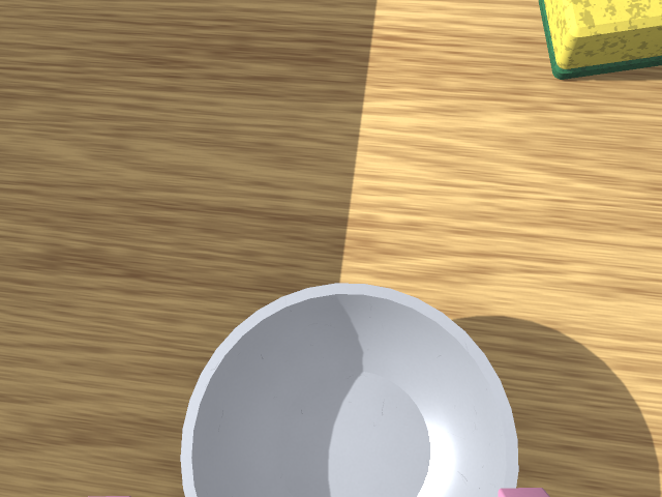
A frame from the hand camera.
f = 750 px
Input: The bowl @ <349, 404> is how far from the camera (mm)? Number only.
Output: 219
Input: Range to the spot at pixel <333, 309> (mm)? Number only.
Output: 209
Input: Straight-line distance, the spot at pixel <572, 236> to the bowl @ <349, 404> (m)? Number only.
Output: 0.084
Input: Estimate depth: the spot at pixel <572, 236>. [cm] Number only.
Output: 22.9
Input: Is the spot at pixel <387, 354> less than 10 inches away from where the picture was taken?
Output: Yes.
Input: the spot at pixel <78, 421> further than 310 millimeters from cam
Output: No.
